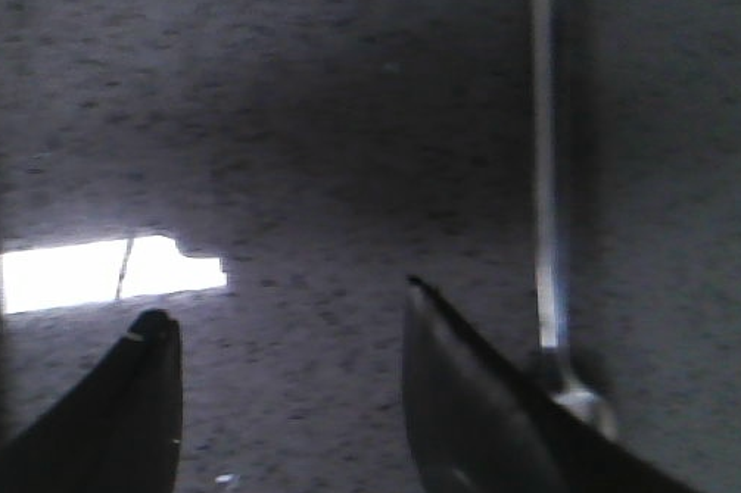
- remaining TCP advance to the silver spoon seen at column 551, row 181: 9.5 centimeters.
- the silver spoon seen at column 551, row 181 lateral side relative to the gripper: Right.
